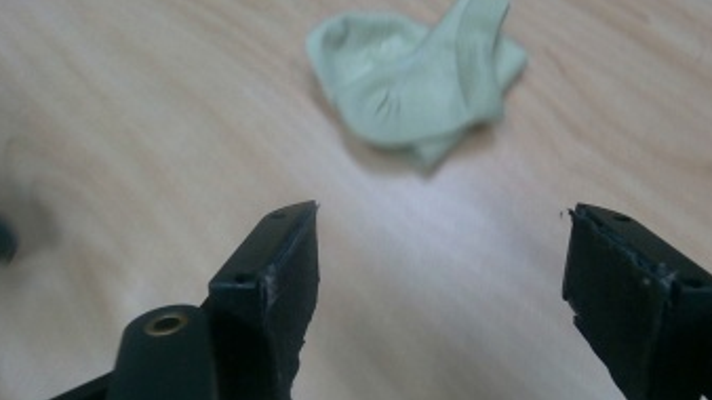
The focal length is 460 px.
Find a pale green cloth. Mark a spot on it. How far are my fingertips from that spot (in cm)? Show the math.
Where the fingertips would meet: pixel (433, 243), depth ≈ 11.2 cm
Pale green cloth: pixel (416, 81), depth ≈ 21.1 cm
Ahead = object depth − fingertip depth = 21.1 − 11.2 = 9.9 cm
Right of the fingertips ≈ 0.0 cm
Down from the fingertips ≈ -6.9 cm
Total distance = √(ahead² + right² + down²) = √(9.9² + 0.0² + (-6.9)²) = 12.1 cm
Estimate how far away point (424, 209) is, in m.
0.196
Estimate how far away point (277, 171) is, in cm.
20.4
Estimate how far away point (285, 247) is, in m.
0.079
